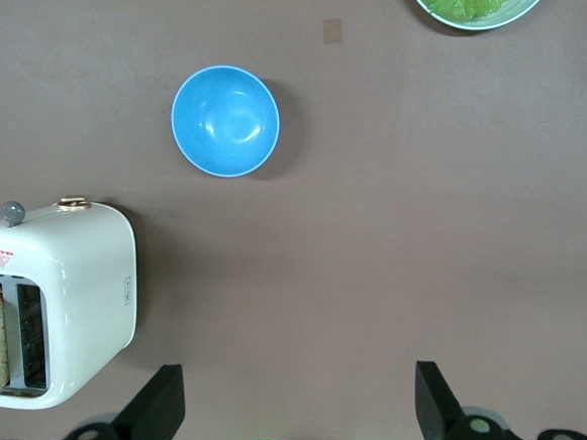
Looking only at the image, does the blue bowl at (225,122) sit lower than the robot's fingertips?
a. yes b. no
b

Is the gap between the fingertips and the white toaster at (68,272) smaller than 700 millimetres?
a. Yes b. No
a

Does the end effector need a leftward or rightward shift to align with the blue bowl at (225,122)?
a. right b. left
b

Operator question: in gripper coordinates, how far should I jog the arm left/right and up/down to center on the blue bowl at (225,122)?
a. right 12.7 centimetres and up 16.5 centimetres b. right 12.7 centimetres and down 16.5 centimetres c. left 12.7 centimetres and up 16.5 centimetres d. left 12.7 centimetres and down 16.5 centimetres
c

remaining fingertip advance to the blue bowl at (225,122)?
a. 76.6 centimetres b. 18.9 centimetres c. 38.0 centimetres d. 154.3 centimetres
c

